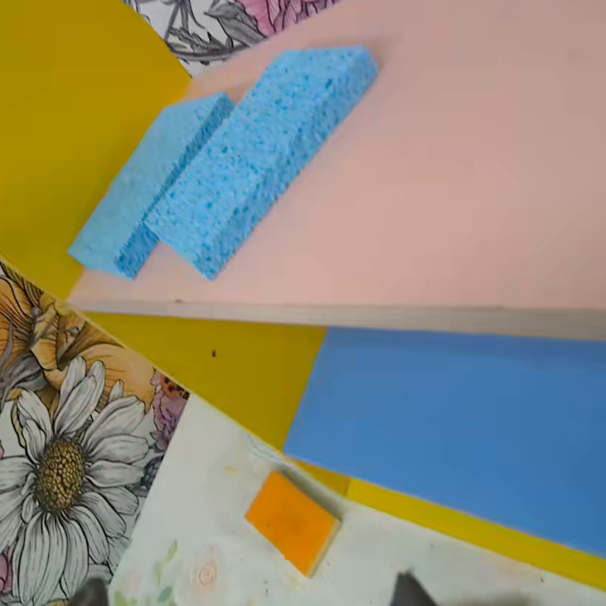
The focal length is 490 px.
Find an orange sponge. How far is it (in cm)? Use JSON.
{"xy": [288, 517], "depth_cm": 59.6}
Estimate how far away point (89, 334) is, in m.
0.782
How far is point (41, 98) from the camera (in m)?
0.316
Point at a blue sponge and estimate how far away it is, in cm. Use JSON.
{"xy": [313, 85], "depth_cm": 23.3}
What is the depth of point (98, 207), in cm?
33.3
